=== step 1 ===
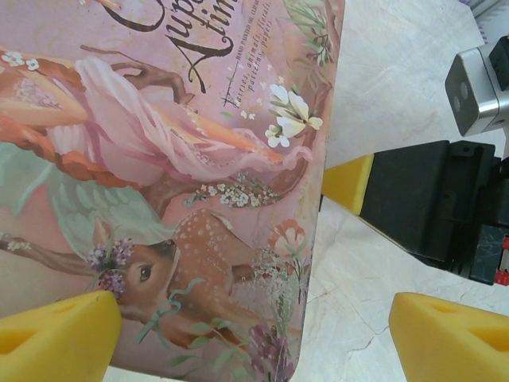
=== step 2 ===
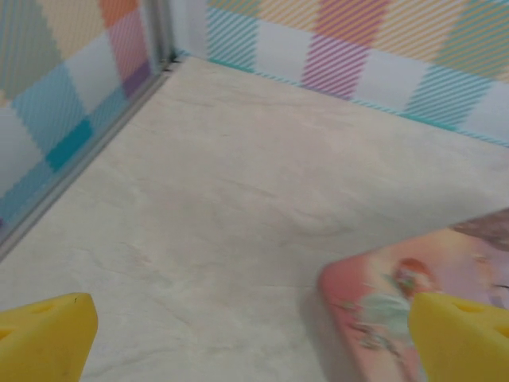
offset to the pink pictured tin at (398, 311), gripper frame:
Right by 10.5cm; down by 10.2cm; forward by 9.4cm.
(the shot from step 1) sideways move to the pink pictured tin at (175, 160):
Left by 2.9cm.
